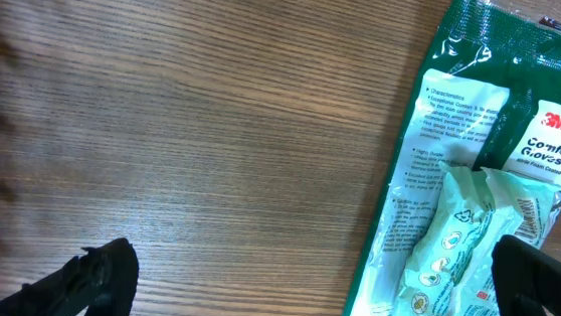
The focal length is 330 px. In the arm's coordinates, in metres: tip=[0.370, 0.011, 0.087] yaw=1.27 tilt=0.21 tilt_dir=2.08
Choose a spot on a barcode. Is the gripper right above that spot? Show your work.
Barcode: pixel (528, 230)
Where the gripper would land: (296, 147)
Error right in the image ≈ 0.128 m
Error up in the image ≈ -0.043 m
Image right, in the arm's axes = (cos(yaw), sin(yaw)) = (cos(1.27), sin(1.27)) = (0.296, 0.955)
Image up, in the arm's axes = (-sin(yaw), cos(yaw)) = (-0.955, 0.296)
Move = error right * image right + error up * image up = 0.128 * (0.296, 0.955) + (-0.043) * (-0.955, 0.296) = (0.079, 0.110) m
Goal = tip + move = (0.370, 0.011) + (0.079, 0.110) = (0.449, 0.121) m
Length of the move = sqrt(0.079^2 + 0.110^2) = 0.135 m
Lined up (within 0.02 m)? 0.135 >= 0.02, so no
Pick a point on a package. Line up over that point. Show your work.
Package: pixel (521, 91)
Where the gripper would land: (296, 147)
Error right in the image ≈ 0.127 m
Error up in the image ≈ 0.033 m
Image right, in the arm's axes = (cos(yaw), sin(yaw)) = (cos(1.27), sin(1.27)) = (0.296, 0.955)
Image up, in the arm's axes = (-sin(yaw), cos(yaw)) = (-0.955, 0.296)
Move = error right * image right + error up * image up = 0.127 * (0.296, 0.955) + 0.033 * (-0.955, 0.296) = (0.006, 0.131) m
Goal = tip + move = (0.370, 0.011) + (0.006, 0.131) = (0.376, 0.142) m
Length of the move = sqrt(0.006^2 + 0.131^2) = 0.131 m
Lined up to begin with (within 0.02 m)? 0.131 >= 0.02, so no
